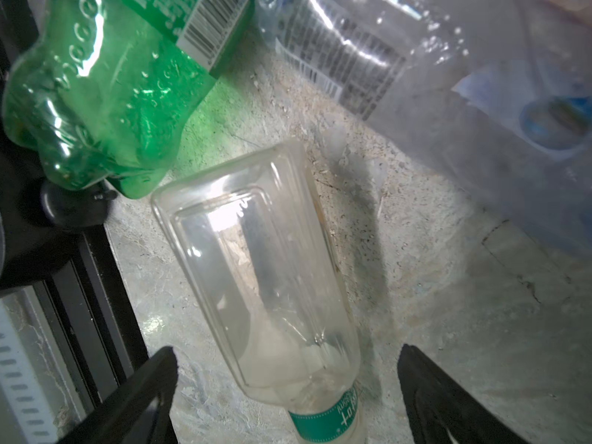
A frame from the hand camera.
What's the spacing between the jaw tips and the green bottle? 114 millimeters.
